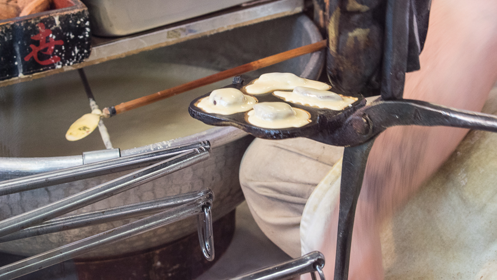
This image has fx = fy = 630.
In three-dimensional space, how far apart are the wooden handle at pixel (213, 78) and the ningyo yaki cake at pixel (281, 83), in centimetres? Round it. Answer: They're about 26 cm apart.
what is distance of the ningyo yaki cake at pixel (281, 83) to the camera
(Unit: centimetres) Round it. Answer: That's 41 cm.
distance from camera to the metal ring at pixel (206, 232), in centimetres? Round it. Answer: Depth: 46 cm.
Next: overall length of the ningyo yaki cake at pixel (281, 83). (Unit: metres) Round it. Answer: 0.06 m end to end.
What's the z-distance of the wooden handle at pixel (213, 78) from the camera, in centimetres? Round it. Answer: 66 cm.
